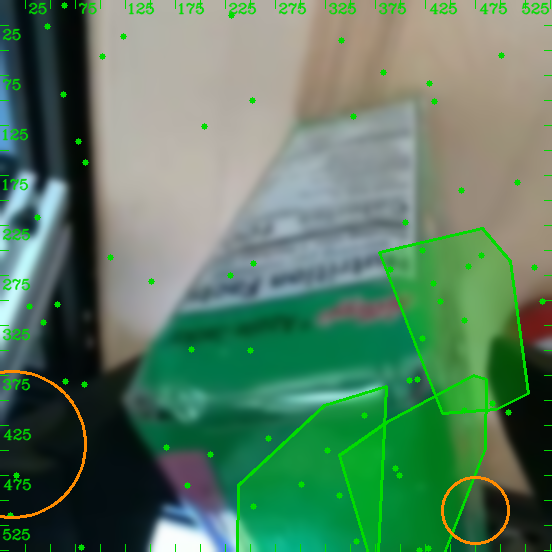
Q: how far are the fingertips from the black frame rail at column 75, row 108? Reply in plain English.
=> The fingertips are 0.135 meters from the black frame rail at column 75, row 108.
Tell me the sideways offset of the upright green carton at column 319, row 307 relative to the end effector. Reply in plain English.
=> Looks like 0.008 meters left.
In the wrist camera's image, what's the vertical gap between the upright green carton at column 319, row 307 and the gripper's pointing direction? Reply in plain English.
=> Around 0.029 meters up, I think.
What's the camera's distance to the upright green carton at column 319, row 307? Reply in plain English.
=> Somewhere near 0.065 meters.
